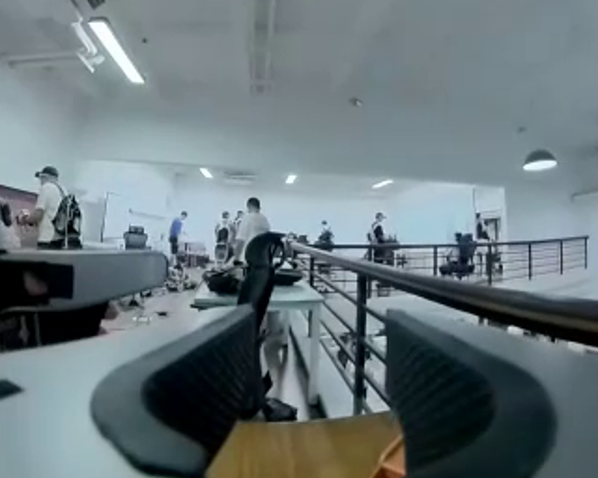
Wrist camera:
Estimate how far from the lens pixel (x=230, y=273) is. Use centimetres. About 179.8 centimetres.
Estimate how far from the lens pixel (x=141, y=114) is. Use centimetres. About 353.1 centimetres.
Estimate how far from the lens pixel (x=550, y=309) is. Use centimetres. About 38.8 centimetres.
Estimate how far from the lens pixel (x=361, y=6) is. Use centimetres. About 201.4 centimetres.
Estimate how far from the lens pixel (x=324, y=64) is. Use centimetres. About 302.0 centimetres.
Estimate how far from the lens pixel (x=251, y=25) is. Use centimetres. About 223.2 centimetres.
